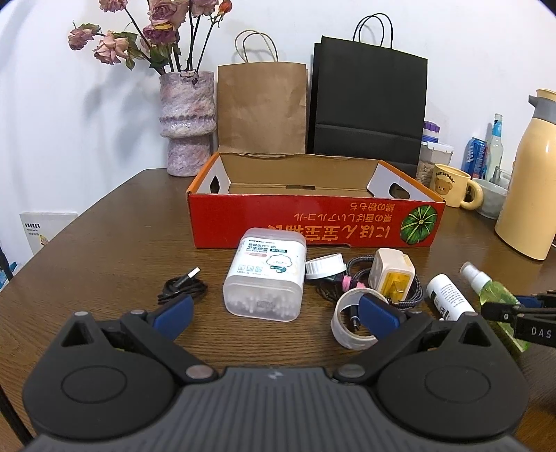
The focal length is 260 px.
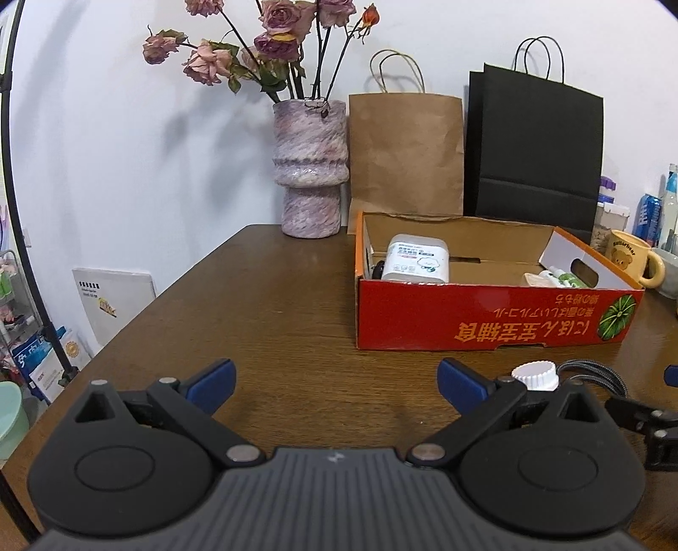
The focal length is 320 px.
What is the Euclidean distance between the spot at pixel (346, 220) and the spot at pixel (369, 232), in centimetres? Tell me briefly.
About 16.4cm apart.

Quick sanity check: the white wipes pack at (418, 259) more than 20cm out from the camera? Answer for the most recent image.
yes

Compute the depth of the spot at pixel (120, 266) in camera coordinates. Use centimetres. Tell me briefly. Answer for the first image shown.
Depth: 26.7cm.

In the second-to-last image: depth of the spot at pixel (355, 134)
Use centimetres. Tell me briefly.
Somewhere near 52.3cm.

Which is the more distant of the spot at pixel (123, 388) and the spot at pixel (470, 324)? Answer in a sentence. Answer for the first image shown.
The spot at pixel (470, 324) is more distant.

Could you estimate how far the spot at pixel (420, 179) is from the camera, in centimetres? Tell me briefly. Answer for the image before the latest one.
Roughly 57.8cm.

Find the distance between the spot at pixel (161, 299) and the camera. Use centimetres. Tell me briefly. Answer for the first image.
Estimated at 20.6cm.

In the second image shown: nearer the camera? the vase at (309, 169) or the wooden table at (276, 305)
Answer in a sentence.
The wooden table is the nearer one.

